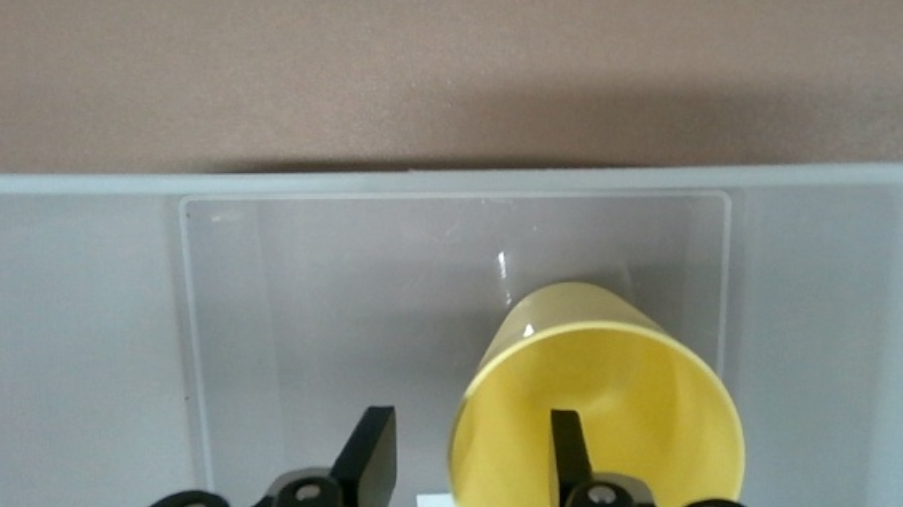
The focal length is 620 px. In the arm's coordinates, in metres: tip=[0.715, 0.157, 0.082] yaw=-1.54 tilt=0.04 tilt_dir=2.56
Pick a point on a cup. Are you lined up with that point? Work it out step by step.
Cup: pixel (610, 425)
Where the gripper would land: (474, 448)
Gap right in the picture ≈ 0.045 m
Gap up in the picture ≈ -0.019 m (as if seen from straight overhead; perspective puts the point's pixel above the landing spot)
Picture right, in the arm's axes = (cos(yaw), sin(yaw)) = (cos(-1.54), sin(-1.54)) = (0.031, -1.000)
Picture up, in the arm's axes = (-sin(yaw), cos(yaw)) = (1.000, 0.031)
Move = gap right × picture right + gap up × picture up = 0.045 × (0.031, -1.000) + (-0.019) × (1.000, 0.031) = (-0.018, -0.046) m
Target = tip + move = (0.715, 0.157) + (-0.018, -0.046) = (0.697, 0.111) m
Distance to move = √((-0.018)² + (-0.046)²) = 0.049 m
Lined up (within 0.02 m)? 0.049 ≥ 0.02, so no
